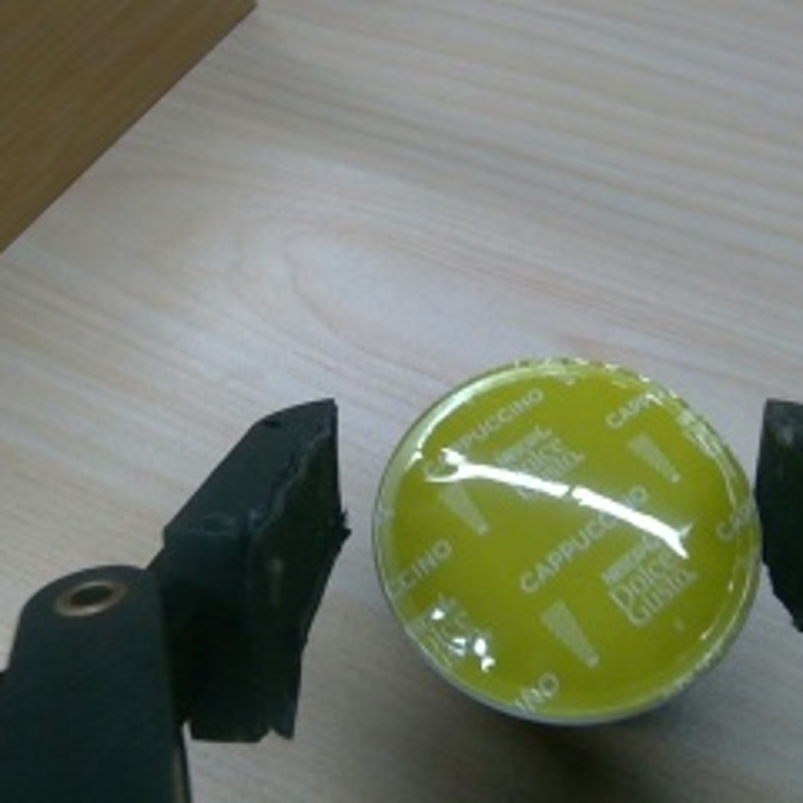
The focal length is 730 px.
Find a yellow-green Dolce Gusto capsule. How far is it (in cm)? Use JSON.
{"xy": [570, 530], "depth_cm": 8.4}
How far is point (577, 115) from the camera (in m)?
0.200
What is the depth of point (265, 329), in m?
0.159
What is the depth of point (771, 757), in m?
0.119
